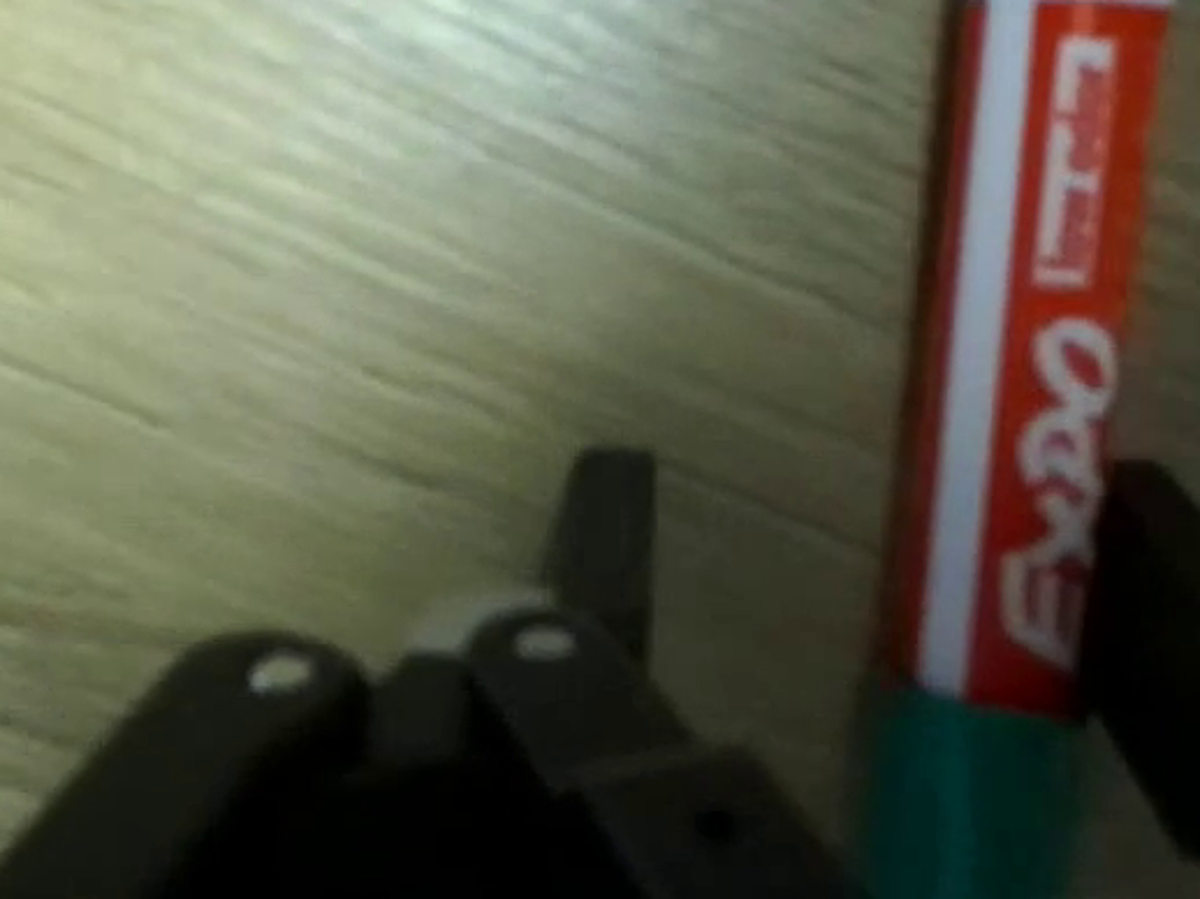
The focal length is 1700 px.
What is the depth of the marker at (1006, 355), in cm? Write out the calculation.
Physical size ≈ 1.8 cm
Edges: (915, 344), (1120, 369)
Size in pixels = √((1120 - 915)² + (369 - 344)²) = 207 px
Distance = focal length × physical size / size in pixels = 1700 × 1.8 / 207 = 14.8 cm
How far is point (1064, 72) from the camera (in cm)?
15.1
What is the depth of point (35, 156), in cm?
16.3
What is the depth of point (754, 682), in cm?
17.3
